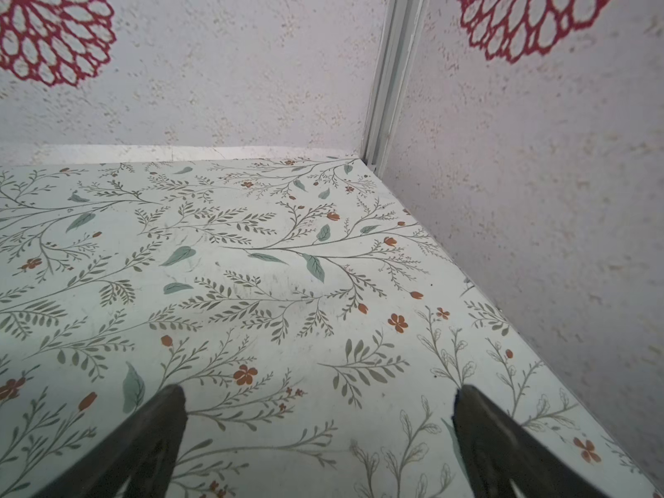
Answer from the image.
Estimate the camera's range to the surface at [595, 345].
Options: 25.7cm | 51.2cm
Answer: 25.7cm
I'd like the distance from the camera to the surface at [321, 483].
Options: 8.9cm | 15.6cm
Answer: 15.6cm
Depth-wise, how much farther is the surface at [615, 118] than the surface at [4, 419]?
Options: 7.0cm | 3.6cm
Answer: 7.0cm
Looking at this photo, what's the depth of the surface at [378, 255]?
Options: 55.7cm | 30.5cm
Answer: 30.5cm
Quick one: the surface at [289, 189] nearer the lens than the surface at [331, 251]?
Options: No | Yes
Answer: No
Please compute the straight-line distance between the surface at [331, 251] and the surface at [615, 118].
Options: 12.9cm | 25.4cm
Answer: 25.4cm
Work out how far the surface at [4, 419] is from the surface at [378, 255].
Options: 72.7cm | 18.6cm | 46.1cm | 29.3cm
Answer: 29.3cm
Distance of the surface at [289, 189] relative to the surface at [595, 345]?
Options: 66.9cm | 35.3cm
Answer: 35.3cm
